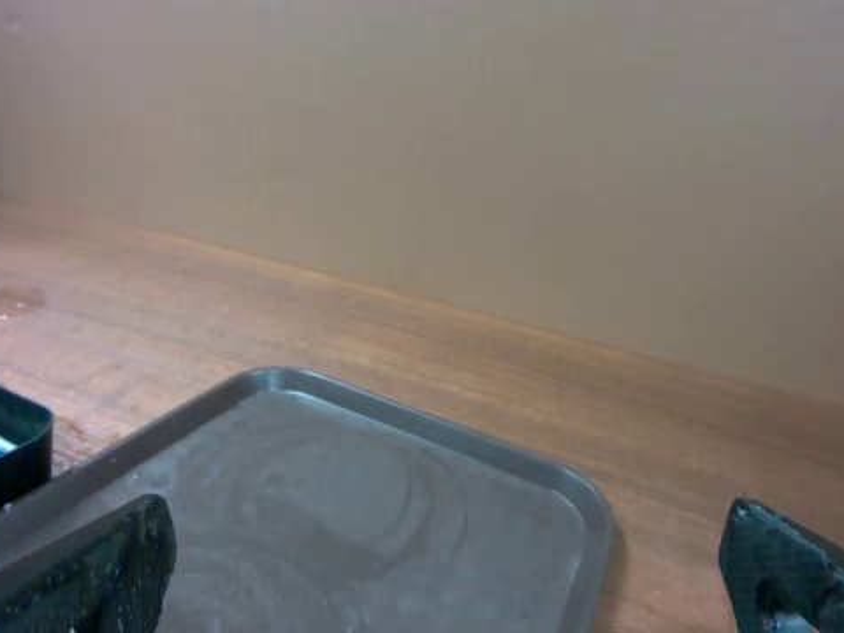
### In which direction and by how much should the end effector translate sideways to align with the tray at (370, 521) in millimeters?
left by 49

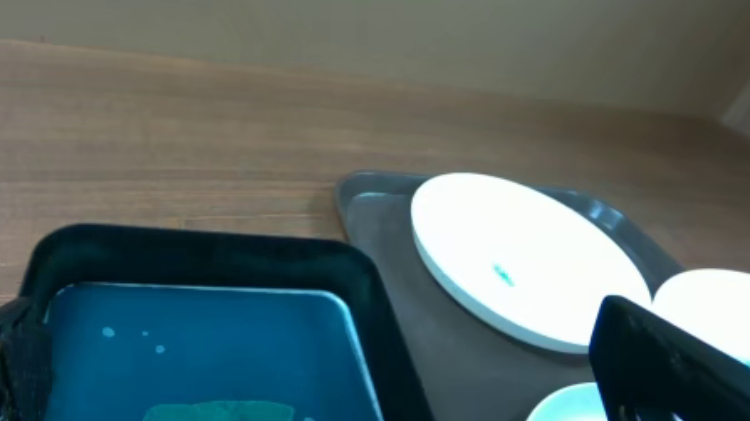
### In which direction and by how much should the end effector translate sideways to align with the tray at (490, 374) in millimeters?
right by 102

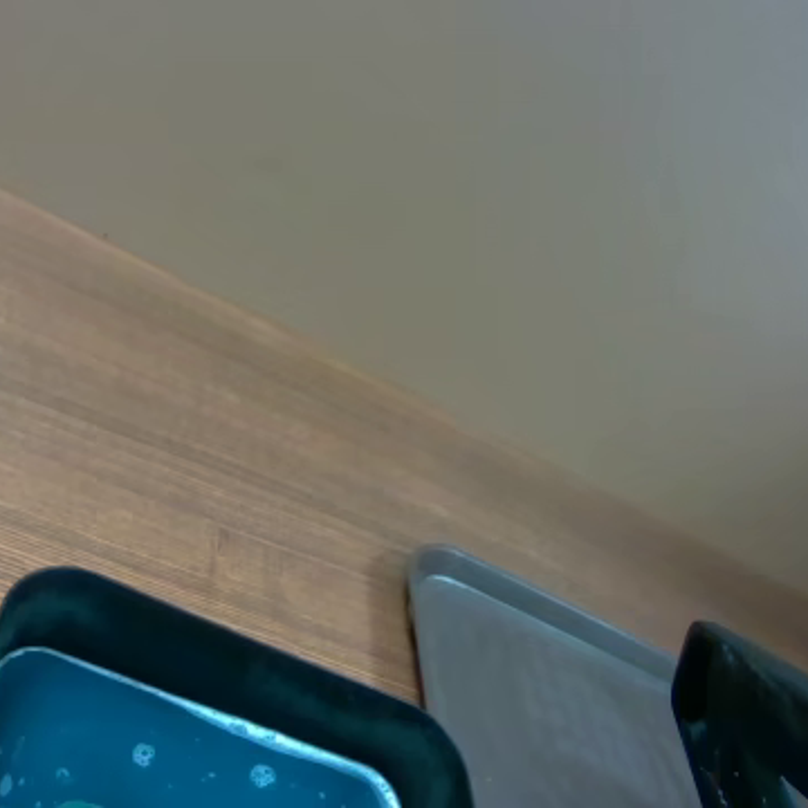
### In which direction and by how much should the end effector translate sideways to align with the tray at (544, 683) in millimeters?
right by 135

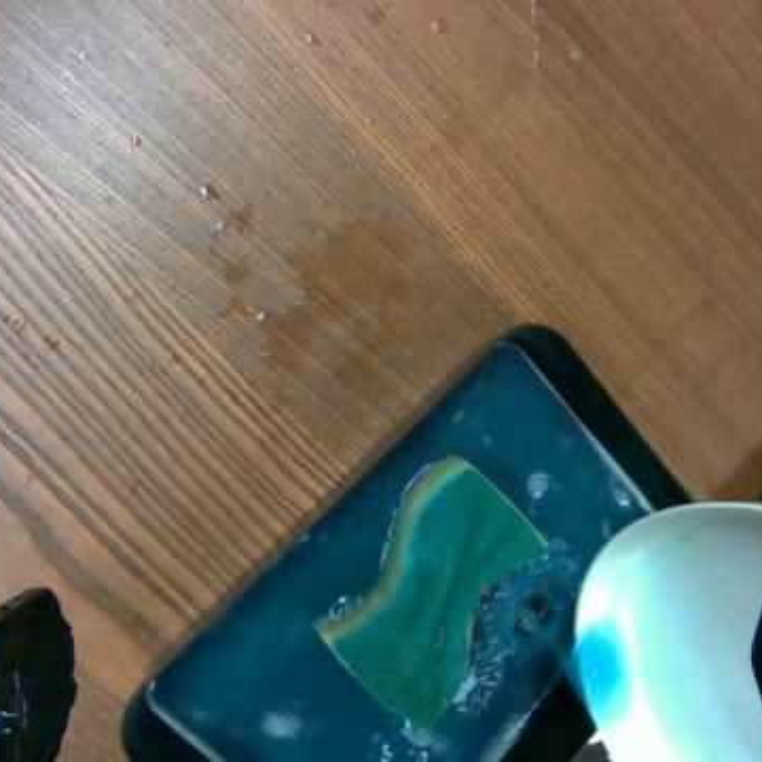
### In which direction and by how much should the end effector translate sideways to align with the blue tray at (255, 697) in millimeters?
left by 78

